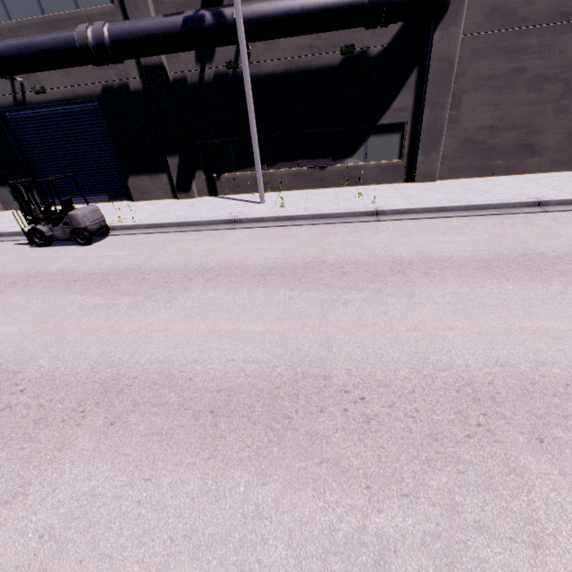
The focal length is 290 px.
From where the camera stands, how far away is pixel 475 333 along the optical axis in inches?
178

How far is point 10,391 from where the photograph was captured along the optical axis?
14.3ft

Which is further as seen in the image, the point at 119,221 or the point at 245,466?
the point at 119,221

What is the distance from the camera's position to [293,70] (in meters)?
11.2

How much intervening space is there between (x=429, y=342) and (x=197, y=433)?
3554 mm

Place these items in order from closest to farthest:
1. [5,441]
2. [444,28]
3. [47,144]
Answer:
[5,441] → [444,28] → [47,144]

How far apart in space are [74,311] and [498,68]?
15.7 metres

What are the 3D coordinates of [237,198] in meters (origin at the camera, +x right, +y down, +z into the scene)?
(-2.22, -3.98, 13.06)

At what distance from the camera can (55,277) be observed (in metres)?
7.87

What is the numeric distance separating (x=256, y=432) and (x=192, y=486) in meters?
0.84

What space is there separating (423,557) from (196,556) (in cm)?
191

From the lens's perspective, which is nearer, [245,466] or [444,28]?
[245,466]

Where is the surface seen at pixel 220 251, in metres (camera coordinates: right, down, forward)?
(-1.94, -1.02, 8.44)

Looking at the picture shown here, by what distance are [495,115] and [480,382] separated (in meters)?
12.4

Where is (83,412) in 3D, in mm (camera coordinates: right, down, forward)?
(-2748, 1717, 3883)

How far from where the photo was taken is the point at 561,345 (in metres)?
4.16

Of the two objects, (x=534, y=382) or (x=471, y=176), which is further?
(x=471, y=176)

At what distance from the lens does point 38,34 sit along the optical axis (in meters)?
11.4

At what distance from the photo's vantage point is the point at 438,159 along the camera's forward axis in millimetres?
12031

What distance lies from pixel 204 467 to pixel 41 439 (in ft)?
7.31

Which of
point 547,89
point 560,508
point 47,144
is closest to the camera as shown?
point 560,508

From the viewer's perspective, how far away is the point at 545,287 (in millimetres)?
5441

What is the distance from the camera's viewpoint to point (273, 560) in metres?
2.40
